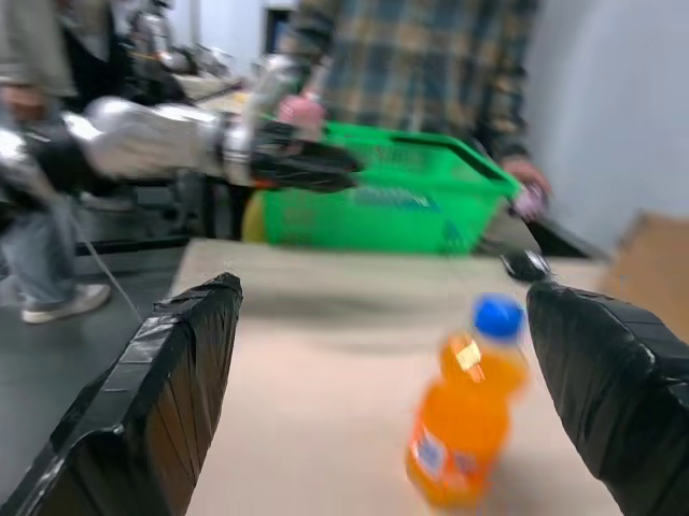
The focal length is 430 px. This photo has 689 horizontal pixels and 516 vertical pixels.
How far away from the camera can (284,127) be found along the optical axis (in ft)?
1.319

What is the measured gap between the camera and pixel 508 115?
964 millimetres

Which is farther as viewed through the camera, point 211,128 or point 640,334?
point 211,128

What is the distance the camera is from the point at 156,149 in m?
0.376

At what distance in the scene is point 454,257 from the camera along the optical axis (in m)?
0.650

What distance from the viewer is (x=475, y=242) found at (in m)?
0.652

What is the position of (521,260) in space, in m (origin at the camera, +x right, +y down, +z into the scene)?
(0.254, -0.001, 0.597)

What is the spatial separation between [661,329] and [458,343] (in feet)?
0.660

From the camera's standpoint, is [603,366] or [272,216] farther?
[272,216]

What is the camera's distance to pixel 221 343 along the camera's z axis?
8.9 cm

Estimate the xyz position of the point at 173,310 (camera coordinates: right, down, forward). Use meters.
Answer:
(-0.031, 0.009, 0.077)

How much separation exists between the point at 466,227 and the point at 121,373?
62.0cm

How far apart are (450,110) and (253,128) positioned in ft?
2.220

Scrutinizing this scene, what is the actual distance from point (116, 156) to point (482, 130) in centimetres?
85.7

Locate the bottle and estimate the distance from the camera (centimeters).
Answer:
[466, 410], 25.5 centimeters

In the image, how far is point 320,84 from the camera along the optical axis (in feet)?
2.989

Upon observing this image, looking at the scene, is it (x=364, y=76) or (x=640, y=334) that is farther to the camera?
(x=364, y=76)

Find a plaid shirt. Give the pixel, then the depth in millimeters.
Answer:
[415,66], 903 millimeters

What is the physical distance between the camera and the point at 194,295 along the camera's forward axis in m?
0.087
